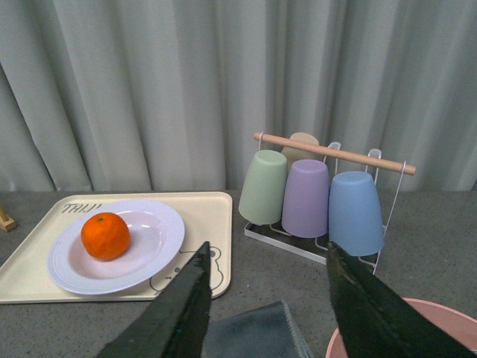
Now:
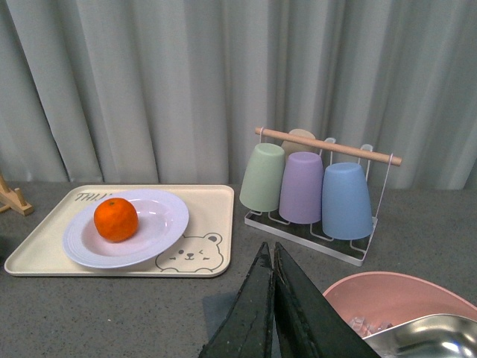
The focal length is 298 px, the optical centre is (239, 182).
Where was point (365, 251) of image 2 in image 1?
[375, 264]
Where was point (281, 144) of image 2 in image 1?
[281, 149]
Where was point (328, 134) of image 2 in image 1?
[330, 135]
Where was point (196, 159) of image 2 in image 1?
[190, 165]
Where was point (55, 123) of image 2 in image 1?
[36, 130]
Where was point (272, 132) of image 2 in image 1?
[272, 137]
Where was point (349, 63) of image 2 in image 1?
[352, 60]
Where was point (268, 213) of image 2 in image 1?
[270, 225]
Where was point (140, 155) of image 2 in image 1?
[130, 162]
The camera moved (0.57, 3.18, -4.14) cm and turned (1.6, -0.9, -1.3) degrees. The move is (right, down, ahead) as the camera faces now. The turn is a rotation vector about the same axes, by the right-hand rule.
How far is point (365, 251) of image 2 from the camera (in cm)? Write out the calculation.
Same point in image 1: (375, 264)
Lens distortion: small
With the camera's turn undone = (375, 264) rotated by (-1.6, 0.9, 1.3) degrees = (380, 277)
Parallax in y = 277 - 251 = 26 px
Pixels from centre = 277 - 182 = 95 px
Depth = (focal length × move down - pixels from centre × move ahead) / parallax = (298 × 3.18 - 95 × (-4.14)) / 26 = (947.64 - (-393.3)) / 26 = 1340.94 / 26 = 51.6 cm
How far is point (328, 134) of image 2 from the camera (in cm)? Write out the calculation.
Same point in image 1: (330, 135)
Lens distortion: small
With the camera's turn undone = (330, 135) rotated by (-1.6, 0.9, 1.3) degrees = (336, 145)
Parallax in y = 145 - 134 = 11 px
Pixels from centre = 145 - 182 = -37 px
Depth = (focal length × move down - pixels from centre × move ahead) / parallax = (298 × 3.18 - (-37) × (-4.14)) / 11 = (947.64 - 153.18) / 11 = 794.46 / 11 = 72.2 cm
